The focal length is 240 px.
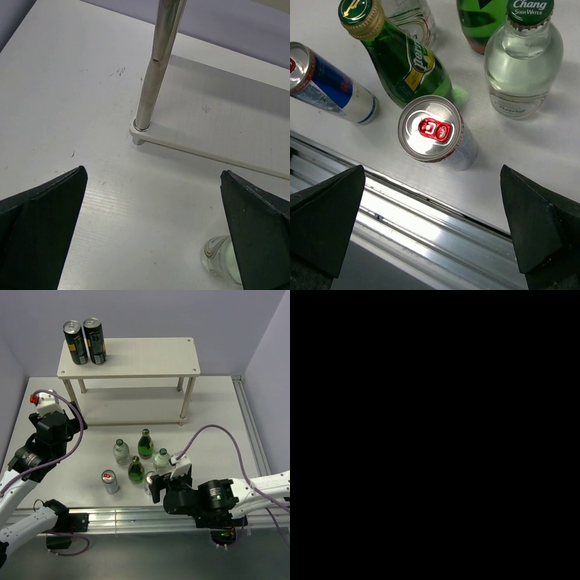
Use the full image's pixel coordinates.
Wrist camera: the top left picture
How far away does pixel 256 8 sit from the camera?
0.49m

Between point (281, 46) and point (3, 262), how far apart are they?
666mm

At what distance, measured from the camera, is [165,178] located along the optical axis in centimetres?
45.0

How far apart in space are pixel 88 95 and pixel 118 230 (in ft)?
0.89

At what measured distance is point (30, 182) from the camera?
1.373ft

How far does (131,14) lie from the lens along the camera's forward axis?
0.59 meters

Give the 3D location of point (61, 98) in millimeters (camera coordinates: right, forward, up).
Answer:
(-166, 487, 93)

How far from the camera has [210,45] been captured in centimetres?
59.3

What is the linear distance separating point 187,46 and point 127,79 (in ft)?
0.62

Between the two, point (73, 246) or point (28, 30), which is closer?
point (73, 246)

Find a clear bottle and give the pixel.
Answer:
(221, 259)

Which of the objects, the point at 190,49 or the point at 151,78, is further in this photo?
the point at 190,49

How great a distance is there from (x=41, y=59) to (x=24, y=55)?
35mm

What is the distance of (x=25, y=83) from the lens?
1.608ft

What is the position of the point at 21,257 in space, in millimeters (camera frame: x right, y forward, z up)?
(-43, 85, -40)

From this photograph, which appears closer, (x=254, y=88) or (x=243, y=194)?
(x=243, y=194)

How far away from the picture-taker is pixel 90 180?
0.43 m

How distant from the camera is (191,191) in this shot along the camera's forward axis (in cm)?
44.6
